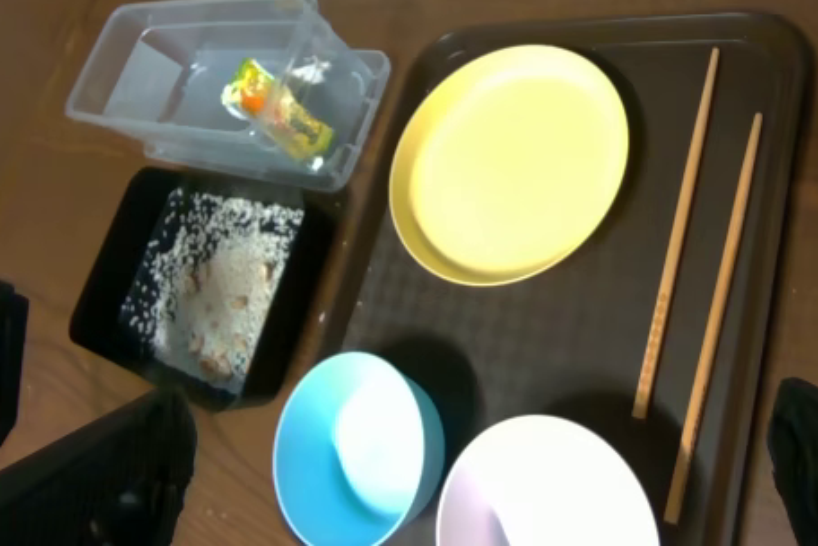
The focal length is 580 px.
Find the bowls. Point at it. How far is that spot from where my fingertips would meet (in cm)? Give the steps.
Where the fingertips would meet: pixel (468, 433), depth ≈ 9.5 cm
Bowls: pixel (476, 475), depth ≈ 32.8 cm
Forward = object depth − fingertip depth = 32.8 − 9.5 = 23.3 cm
Right of the fingertips ≈ 0.4 cm
Down from the fingertips ≈ 10.9 cm
Straight-line distance = √(forward² + right² + down²) = √(23.3² + 0.4² + 10.9²) = 25.7 cm
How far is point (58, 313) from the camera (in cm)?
65.8
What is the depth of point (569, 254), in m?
0.37
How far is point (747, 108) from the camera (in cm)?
35.6
